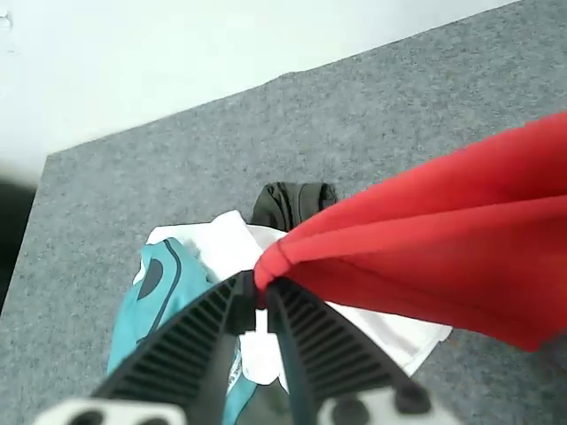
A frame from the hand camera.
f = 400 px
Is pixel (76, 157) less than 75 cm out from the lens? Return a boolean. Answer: True
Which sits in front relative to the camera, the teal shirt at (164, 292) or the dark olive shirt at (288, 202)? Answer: Going with the teal shirt.
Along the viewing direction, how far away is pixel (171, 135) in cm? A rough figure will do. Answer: Estimated at 53 cm.
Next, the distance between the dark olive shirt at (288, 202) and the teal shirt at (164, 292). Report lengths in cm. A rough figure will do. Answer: Just about 14 cm.
